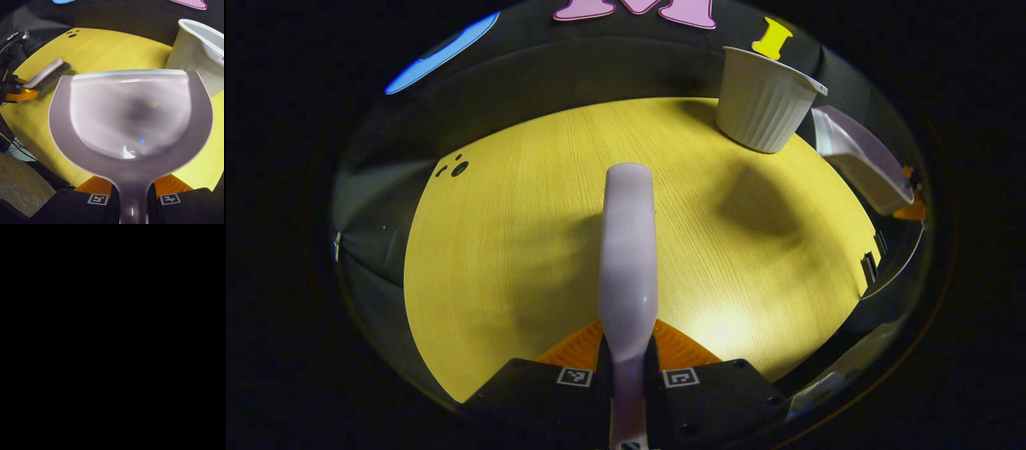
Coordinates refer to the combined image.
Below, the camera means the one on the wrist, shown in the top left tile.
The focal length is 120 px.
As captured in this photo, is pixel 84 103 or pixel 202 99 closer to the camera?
pixel 202 99

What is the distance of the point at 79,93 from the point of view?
0.593ft

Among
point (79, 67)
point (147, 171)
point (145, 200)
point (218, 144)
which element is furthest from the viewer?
point (79, 67)

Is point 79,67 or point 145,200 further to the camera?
point 79,67

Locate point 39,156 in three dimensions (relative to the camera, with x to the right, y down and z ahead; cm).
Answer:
(-23.8, 15.3, 29.6)

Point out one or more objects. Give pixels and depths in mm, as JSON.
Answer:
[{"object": "dustpan", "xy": [131, 122], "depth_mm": 159}]

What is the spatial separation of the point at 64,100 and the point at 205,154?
386mm

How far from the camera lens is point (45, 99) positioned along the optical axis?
382mm

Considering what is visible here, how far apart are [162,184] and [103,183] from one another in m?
0.056

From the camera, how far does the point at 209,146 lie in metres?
0.253

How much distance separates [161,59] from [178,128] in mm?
401

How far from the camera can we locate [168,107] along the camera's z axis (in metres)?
0.152

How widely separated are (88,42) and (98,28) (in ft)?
0.799

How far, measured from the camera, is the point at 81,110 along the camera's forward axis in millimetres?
176

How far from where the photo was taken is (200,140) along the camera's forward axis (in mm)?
103

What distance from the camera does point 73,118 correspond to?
174mm

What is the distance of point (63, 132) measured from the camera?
147mm

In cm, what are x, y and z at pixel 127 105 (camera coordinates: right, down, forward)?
(2.2, -1.1, 16.4)
